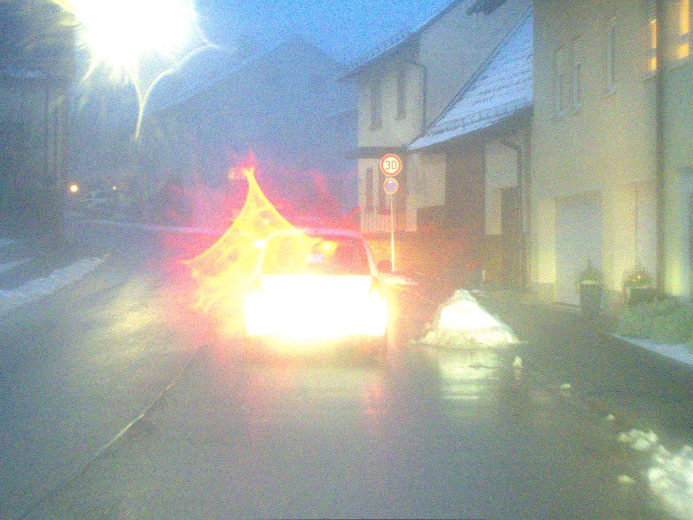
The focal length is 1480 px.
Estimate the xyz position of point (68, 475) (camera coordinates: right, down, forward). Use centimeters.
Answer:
(-165, 127, 885)

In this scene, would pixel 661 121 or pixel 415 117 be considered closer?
pixel 661 121

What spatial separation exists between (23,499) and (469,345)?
10132mm

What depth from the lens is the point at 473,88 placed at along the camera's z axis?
40.4 metres

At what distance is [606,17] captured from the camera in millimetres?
25226

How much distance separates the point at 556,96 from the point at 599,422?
18444 millimetres

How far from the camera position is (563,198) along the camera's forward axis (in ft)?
96.9

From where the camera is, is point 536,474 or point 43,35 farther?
point 43,35

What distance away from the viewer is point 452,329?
18092mm

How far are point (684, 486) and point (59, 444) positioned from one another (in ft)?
13.9

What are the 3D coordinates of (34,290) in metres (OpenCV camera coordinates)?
(-5.29, 0.51, 25.26)

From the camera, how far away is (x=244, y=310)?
51.1 feet

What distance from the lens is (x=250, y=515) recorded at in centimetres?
767

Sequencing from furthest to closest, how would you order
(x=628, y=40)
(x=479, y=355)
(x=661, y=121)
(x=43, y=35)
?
(x=43, y=35) > (x=628, y=40) > (x=661, y=121) > (x=479, y=355)

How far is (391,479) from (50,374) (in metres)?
6.56

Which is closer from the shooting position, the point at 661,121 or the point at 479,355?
the point at 479,355

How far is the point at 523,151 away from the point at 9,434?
72.9 feet

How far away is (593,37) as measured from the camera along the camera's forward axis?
25985mm

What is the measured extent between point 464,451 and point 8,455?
9.78ft

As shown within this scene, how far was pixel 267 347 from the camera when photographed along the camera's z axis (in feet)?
51.1

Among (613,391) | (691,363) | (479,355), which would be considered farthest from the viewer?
(479,355)

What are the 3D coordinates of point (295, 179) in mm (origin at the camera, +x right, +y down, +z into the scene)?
(-2510, -3947, 73196)

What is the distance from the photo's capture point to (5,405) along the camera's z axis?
1224 cm
